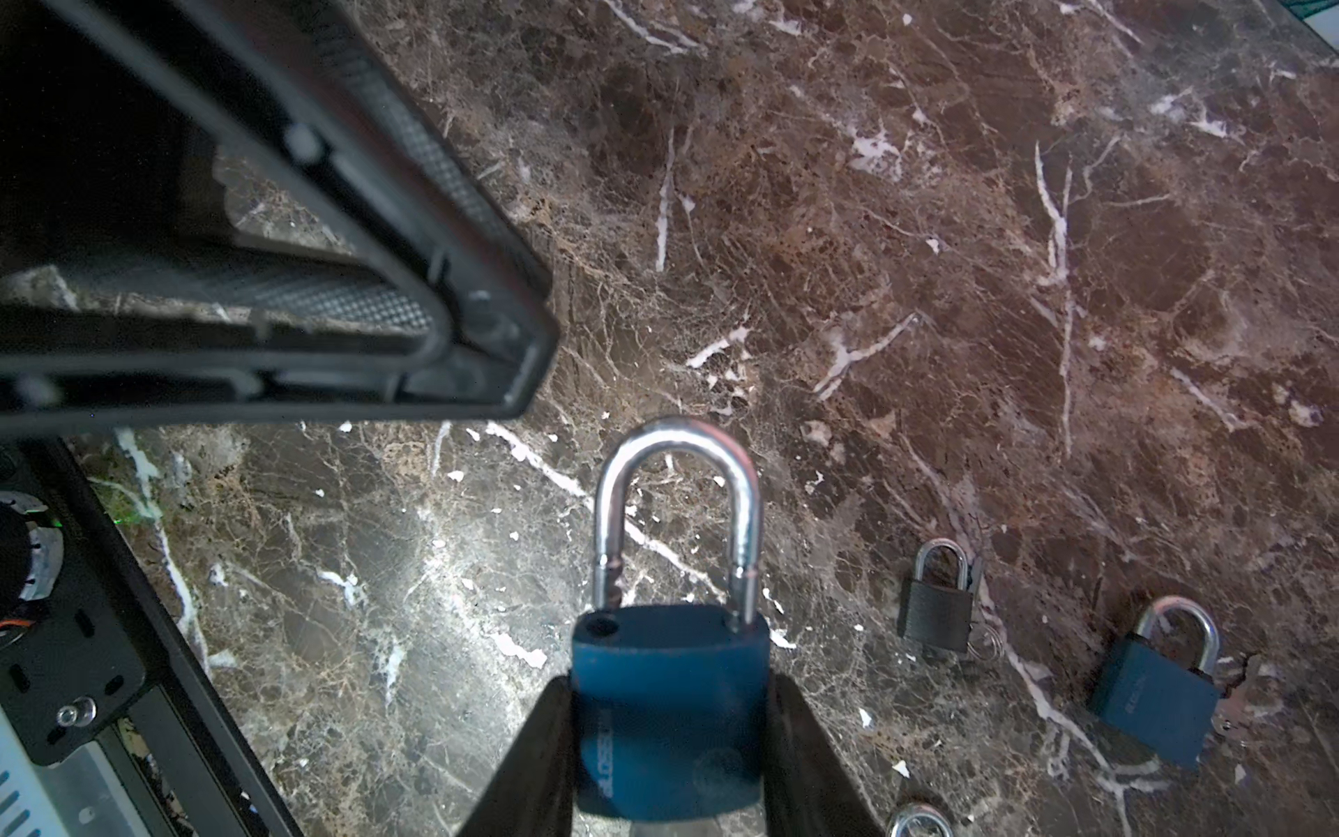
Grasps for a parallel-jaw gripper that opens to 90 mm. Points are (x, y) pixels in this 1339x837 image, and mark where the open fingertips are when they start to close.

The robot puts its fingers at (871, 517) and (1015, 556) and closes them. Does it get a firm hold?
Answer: No

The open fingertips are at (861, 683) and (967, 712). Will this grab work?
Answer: No

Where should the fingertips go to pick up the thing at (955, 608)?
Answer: [[882, 578], [987, 601]]

